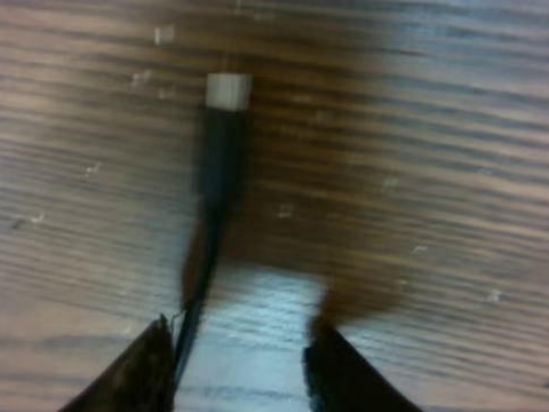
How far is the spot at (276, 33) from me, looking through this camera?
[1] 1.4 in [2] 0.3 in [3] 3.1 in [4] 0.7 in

3

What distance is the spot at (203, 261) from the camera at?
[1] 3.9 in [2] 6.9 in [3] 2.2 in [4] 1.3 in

1

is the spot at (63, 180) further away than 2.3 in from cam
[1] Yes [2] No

1

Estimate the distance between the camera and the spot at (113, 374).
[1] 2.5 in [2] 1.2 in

1

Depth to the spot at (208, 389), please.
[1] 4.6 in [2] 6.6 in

1

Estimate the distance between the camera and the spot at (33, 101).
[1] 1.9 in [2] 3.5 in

2

